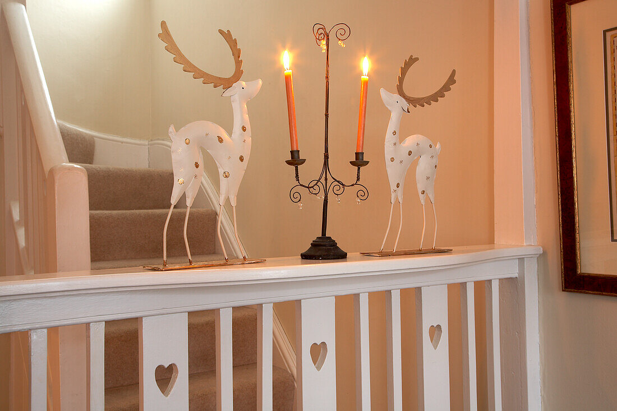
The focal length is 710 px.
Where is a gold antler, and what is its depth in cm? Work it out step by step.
Pixel: (196, 69)
Edges: (159, 37), (241, 74)
Apparent size = √((241 − 159)² + (74 − 37)²) = 90 px
Physical size ≈ 17.4 cm
Distance from the camera = focal length × physical size ÷ apparent size = 710 × 17.4 ÷ 90 = 137.3 cm
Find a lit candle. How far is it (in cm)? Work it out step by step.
Pixel: (290, 102)
Edges: (285, 50), (295, 148)
Apparent size = √((295 − 285)² + (148 − 50)²) = 99 px
Physical size ≈ 20.9 cm
Distance from the camera = focal length × physical size ÷ apparent size = 710 × 20.9 ÷ 99 = 149.9 cm
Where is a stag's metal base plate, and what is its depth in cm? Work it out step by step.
Pixel: (205, 264)
Edges: (143, 267), (265, 259)
Apparent size = √((265 − 143)² + (267 − 259)²) = 122 px
Physical size ≈ 23.4 cm
Distance from the camera = focal length × physical size ÷ apparent size = 710 × 23.4 ÷ 122 = 136.2 cm
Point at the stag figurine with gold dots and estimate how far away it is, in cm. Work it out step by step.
Pixel: (211, 143)
Edges: (202, 265), (219, 30)
Apparent size = √((219 − 202)² + (265 − 30)²) = 236 px
Physical size ≈ 46.3 cm
Distance from the camera = focal length × physical size ÷ apparent size = 710 × 46.3 ÷ 236 = 139.3 cm
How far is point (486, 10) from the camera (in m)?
1.814
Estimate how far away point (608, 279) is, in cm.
154.2
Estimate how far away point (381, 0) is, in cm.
213.9
